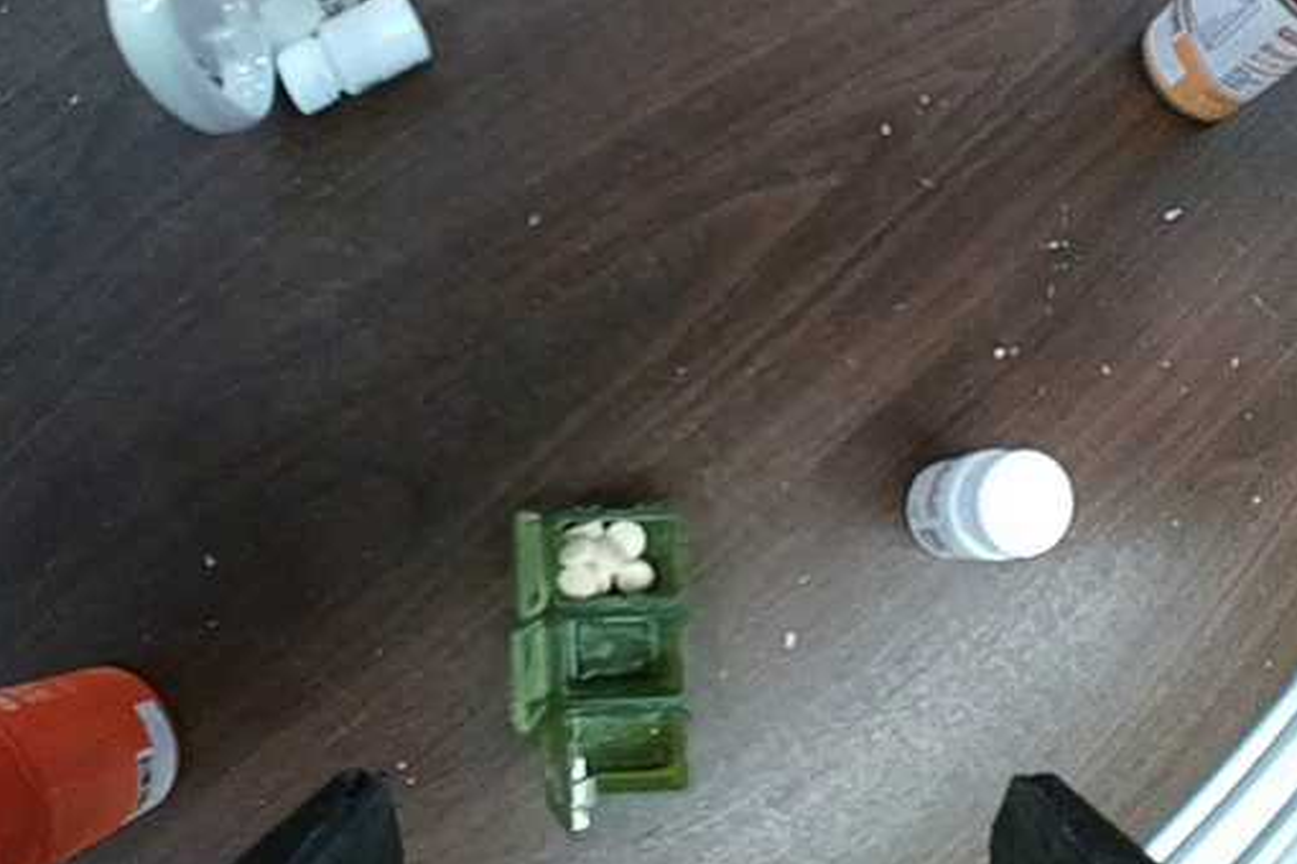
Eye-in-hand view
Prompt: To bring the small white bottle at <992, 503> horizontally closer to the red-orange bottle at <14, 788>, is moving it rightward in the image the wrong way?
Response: Yes

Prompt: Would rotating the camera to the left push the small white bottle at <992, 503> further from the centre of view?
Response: Yes

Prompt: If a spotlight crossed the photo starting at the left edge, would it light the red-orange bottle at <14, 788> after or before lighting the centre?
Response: Before

